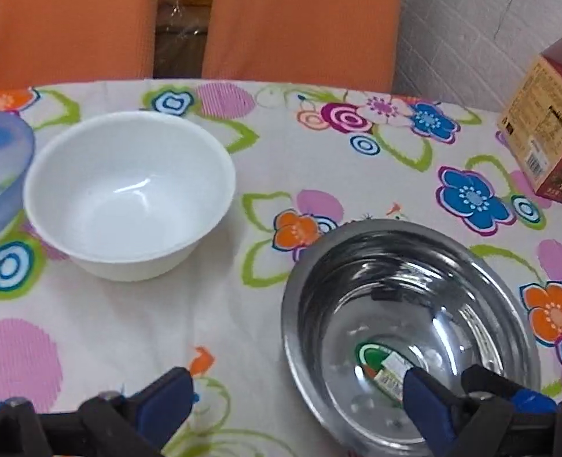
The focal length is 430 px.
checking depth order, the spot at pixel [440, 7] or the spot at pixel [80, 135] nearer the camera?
the spot at pixel [80, 135]
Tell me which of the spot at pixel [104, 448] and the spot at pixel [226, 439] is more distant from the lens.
the spot at pixel [226, 439]
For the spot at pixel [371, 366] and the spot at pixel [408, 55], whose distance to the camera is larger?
the spot at pixel [408, 55]
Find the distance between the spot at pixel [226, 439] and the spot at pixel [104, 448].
12.3 centimetres
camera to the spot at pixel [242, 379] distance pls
20.5 centimetres
